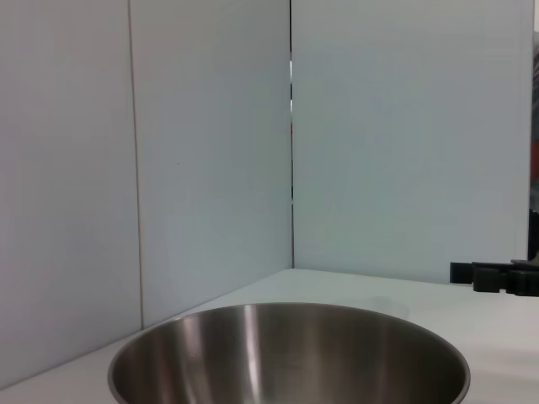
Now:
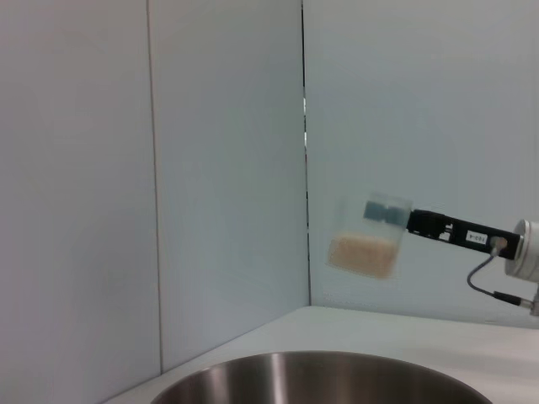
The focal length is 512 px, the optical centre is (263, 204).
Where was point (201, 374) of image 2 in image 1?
[173, 324]
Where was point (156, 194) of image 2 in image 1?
[135, 151]
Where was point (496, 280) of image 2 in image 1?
[475, 243]
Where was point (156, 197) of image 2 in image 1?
[135, 154]
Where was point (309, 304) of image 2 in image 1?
[292, 266]
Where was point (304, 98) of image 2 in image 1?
[291, 62]
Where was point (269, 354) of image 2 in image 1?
[242, 306]
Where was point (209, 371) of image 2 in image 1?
[181, 321]
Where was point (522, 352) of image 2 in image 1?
[497, 312]
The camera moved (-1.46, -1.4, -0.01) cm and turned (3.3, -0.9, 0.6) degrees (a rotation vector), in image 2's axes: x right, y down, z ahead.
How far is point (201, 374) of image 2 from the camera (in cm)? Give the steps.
In image 1: (173, 324)
Lens distortion: small
Without the rotation = (173, 324) rotated by (-3.3, 0.9, -0.6) degrees = (181, 356)
Shift in x = 181 - 201 = -20 px
Pixels from centre = 181 - 263 = -82 px
Depth = (focal length * move right - pixels from centre * move ahead) / shift = (512 * (-1.46) - (-82) * (-0.01)) / (-20) = (-747.52 - 0.82) / (-20) = -748.34 / (-20) = 37.4 cm
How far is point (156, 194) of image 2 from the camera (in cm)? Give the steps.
In image 1: (135, 151)
Lens distortion: small
Without the rotation = (135, 151) rotated by (-3.3, 0.9, -0.6) degrees = (144, 182)
Shift in x = 144 - 156 = -12 px
Pixels from centre = 144 - 263 = -119 px
Depth = (focal length * move right - pixels from centre * move ahead) / shift = (512 * (-1.46) - (-119) * (-0.01)) / (-12) = (-747.52 - 1.19) / (-12) = -748.71 / (-12) = 62.4 cm
